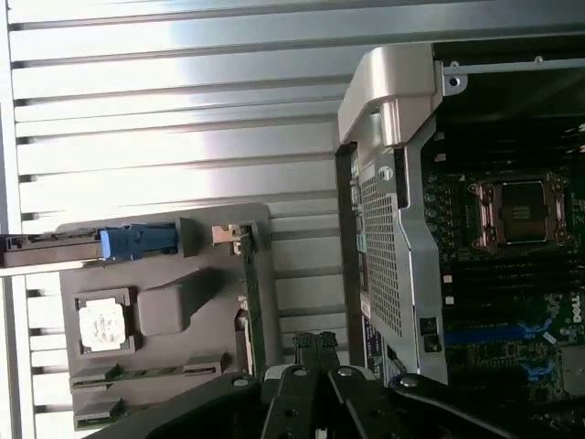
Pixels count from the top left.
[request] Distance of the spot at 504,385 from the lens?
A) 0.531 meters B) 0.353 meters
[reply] B)
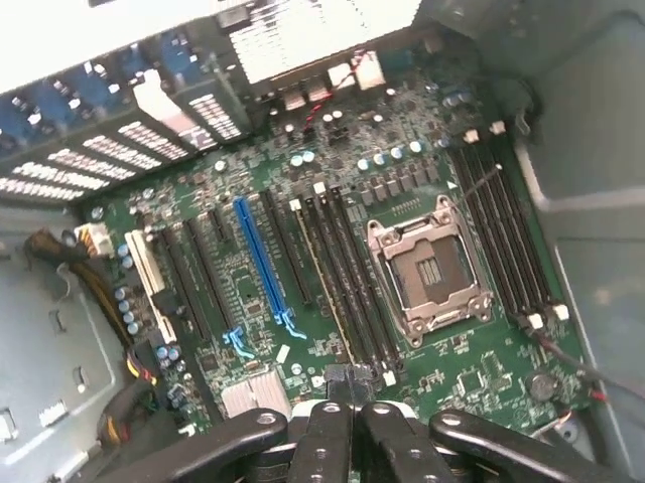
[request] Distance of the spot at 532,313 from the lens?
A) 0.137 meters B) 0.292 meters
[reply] B)
